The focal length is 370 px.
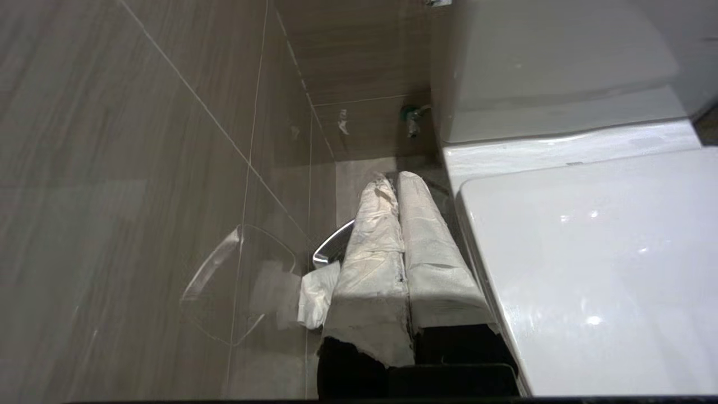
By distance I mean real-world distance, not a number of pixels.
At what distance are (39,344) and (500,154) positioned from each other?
1.914ft

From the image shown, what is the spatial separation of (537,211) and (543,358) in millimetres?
200

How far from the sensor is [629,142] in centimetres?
55.5

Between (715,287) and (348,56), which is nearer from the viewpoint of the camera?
(715,287)

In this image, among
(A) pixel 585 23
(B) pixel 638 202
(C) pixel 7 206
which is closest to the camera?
(C) pixel 7 206

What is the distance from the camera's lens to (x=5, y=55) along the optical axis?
18.3cm

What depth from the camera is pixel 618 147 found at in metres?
0.556

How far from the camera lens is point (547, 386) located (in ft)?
1.425

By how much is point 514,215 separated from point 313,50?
522 mm

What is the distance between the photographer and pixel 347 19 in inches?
27.41

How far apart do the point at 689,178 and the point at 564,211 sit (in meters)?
0.182

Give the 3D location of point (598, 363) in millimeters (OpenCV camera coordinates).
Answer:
(290, 194, 437)

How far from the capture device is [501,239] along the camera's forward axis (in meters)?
0.517

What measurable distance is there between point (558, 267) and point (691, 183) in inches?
9.20

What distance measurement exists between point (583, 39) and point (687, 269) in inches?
13.02

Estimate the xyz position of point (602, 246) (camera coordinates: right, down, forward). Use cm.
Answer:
(33.0, 5.6, 49.2)

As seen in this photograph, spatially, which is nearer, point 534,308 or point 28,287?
point 28,287

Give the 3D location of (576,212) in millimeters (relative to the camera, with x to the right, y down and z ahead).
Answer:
(310, 11, 516)

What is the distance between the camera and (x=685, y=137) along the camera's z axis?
0.553 m

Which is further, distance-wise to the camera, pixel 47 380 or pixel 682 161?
pixel 682 161

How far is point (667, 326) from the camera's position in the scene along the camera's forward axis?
0.444m

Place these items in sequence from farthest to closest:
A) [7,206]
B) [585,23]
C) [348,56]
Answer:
[348,56] > [585,23] > [7,206]

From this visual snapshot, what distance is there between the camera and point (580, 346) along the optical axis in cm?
44.7
